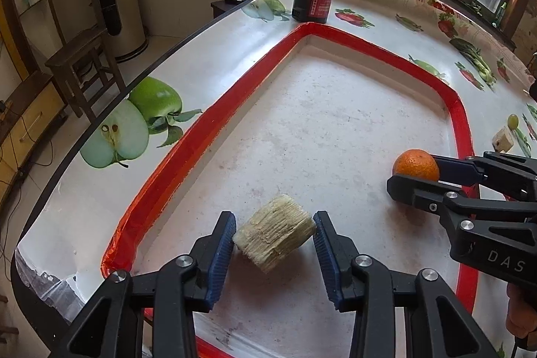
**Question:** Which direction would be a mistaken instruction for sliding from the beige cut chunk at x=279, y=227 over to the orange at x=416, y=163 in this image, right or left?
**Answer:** left

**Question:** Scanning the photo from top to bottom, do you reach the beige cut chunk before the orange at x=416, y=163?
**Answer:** no

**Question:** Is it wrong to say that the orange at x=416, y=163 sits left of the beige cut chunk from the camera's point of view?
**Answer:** yes

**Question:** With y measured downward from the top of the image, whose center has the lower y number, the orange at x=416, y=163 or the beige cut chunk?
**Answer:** the orange

